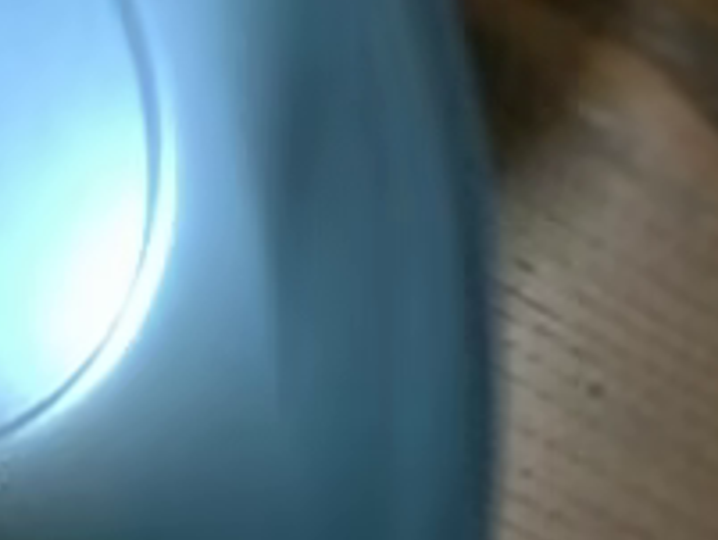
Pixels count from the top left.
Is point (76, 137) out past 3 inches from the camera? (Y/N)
Y.
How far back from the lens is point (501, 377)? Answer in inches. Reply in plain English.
In camera coordinates, point (501, 377) has a depth of 5.2 inches.
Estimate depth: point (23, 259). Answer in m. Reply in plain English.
Along the camera's viewing axis, point (23, 259) is 0.127 meters out.
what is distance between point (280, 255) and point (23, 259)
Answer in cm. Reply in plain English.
Taking depth into account, point (280, 255) and point (23, 259) are 3.0 centimeters apart.
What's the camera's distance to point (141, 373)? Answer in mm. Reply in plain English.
Point (141, 373) appears at a camera distance of 128 millimeters.
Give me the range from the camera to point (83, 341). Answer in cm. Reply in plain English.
From where the picture was taken, point (83, 341) is about 13.0 centimeters away.
